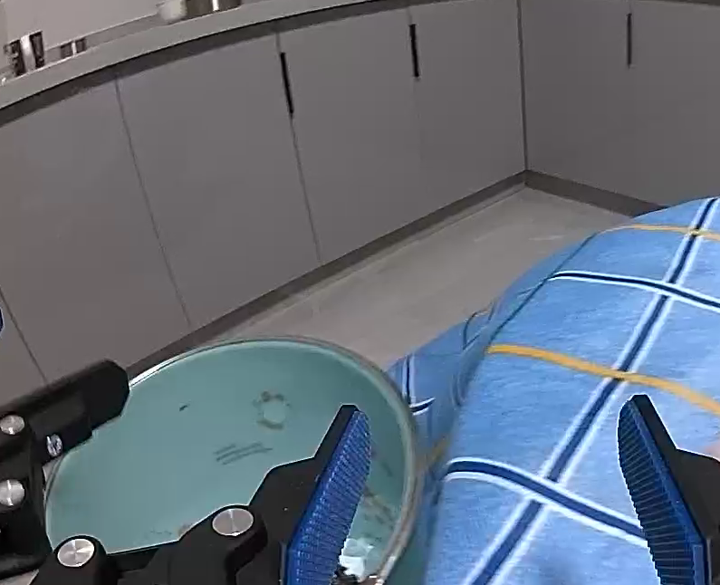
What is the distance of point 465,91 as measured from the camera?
1.585 meters

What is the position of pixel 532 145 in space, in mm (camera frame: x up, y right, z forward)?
(506, 576, 1800)

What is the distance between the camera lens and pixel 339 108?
4.492 feet

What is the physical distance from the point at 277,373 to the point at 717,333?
0.879 ft

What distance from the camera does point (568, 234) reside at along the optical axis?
1.592 meters

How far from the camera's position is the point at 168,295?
1.288 metres

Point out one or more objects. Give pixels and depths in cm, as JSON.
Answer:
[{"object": "bowl", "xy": [225, 448], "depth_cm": 38.8}]

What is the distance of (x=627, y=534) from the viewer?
0.172 metres

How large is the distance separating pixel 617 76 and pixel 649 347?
1.444 m

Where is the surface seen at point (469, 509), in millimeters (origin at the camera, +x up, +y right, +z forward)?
(-82, 38, 198)

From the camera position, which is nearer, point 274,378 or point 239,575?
point 239,575

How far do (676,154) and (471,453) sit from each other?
1.473 meters

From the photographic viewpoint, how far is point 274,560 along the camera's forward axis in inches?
2.83

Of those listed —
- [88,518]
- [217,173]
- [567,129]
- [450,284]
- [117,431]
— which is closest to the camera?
[88,518]

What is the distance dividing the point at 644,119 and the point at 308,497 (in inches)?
63.89

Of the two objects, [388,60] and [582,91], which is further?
[582,91]

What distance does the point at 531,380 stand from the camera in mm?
253

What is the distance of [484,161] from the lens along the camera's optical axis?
5.717 ft
